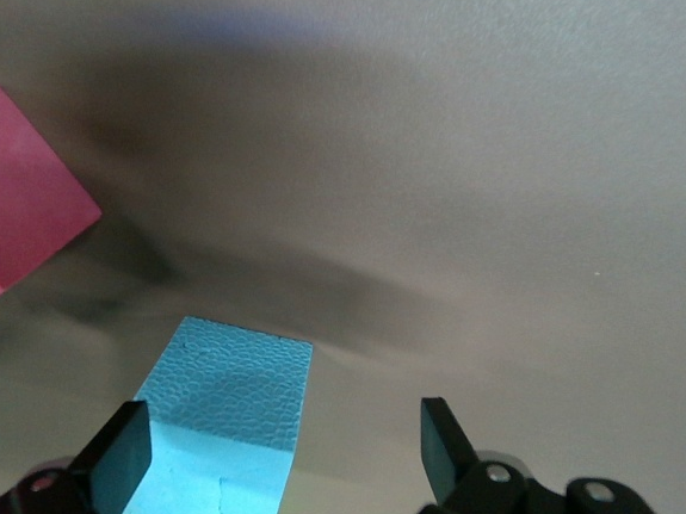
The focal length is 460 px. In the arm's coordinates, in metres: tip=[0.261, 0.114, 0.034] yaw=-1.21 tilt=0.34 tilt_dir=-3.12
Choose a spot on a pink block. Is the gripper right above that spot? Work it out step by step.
Pink block: at (10, 205)
Spot straight below the gripper: (301, 332)
Error right in the image ≈ -0.089 m
Error up in the image ≈ 0.070 m
Image right, in the arm's axes = (cos(yaw), sin(yaw)) = (cos(-1.21), sin(-1.21)) = (0.353, -0.936)
Image up, in the arm's axes = (-sin(yaw), cos(yaw)) = (0.936, 0.353)
Move = error right × image right + error up × image up = -0.089 × (0.353, -0.936) + 0.070 × (0.936, 0.353) = (0.034, 0.108) m
New position = tip + move = (0.261, 0.114) + (0.034, 0.108) = (0.295, 0.222) m
Distance to move = √(0.034² + 0.108²) = 0.113 m
Lined up (within 0.02 m)? 0.113 ≥ 0.02, so no
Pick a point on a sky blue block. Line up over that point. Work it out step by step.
Sky blue block: at (224, 389)
Spot straight below the gripper: (301, 332)
Error right in the image ≈ -0.024 m
Error up in the image ≈ -0.001 m
Image right, in the arm's axes = (cos(yaw), sin(yaw)) = (cos(-1.21), sin(-1.21)) = (0.353, -0.936)
Image up, in the arm's axes = (-sin(yaw), cos(yaw)) = (0.936, 0.353)
Move = error right × image right + error up × image up = -0.024 × (0.353, -0.936) + (-0.001) × (0.936, 0.353) = (-0.009, 0.022) m
New position = tip + move = (0.261, 0.114) + (-0.009, 0.022) = (0.252, 0.136) m
Distance to move = √((-0.009)² + 0.022²) = 0.024 m
Lined up to begin with (within 0.02 m)? 0.024 ≥ 0.02, so no
